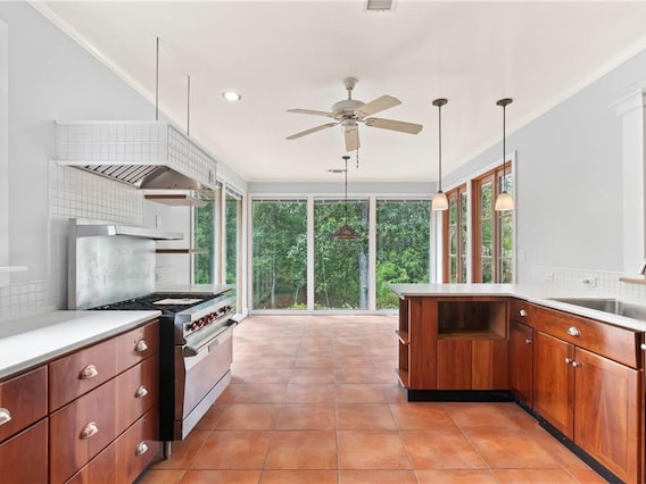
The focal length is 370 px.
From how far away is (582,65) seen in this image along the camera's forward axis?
273cm

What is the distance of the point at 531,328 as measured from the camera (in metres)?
2.69

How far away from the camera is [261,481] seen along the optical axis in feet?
6.47

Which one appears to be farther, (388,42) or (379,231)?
(379,231)

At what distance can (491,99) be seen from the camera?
3.34 m

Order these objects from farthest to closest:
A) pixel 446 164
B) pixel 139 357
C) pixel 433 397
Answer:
pixel 446 164 > pixel 433 397 > pixel 139 357

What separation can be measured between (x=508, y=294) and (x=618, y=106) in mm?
1535

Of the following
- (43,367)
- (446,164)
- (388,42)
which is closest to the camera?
(43,367)

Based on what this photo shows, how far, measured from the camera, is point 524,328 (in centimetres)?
278

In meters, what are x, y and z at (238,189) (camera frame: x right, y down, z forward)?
(-1.44, -0.90, 6.15)

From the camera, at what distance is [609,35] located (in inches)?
93.1

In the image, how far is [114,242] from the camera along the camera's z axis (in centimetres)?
255

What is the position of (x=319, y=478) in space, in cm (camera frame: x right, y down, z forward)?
(-2, 130, 200)

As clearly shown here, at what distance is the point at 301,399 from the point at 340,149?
126 inches

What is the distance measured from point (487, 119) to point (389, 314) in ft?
13.2

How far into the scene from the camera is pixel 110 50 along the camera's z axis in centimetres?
237

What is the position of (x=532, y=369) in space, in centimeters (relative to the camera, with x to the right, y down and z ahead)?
(149, 91, 267)

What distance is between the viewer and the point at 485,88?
122 inches

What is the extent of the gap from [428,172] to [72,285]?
5589 millimetres

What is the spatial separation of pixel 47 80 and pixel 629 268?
3877 mm

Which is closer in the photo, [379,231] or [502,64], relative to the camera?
[502,64]

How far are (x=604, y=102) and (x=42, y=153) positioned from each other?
3.82m
